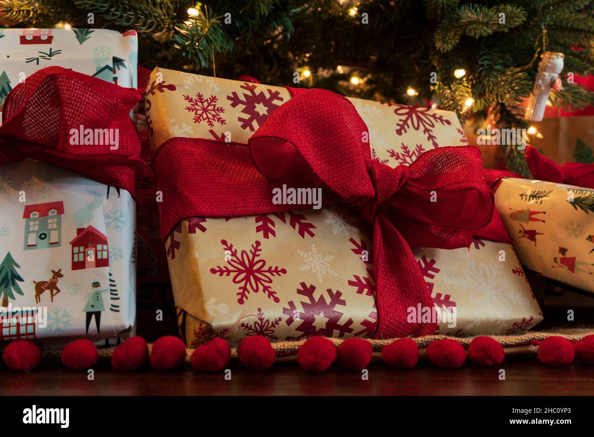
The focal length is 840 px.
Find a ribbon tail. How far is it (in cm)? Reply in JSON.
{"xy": [398, 285], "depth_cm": 69.6}
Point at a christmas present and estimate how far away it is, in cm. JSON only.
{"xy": [326, 242], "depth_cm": 69.1}
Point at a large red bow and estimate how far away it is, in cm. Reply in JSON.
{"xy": [342, 177], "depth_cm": 67.0}
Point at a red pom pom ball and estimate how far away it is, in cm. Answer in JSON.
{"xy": [316, 354], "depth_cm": 59.8}
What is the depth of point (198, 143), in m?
0.675
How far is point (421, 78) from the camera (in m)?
0.977
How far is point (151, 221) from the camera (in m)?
0.741
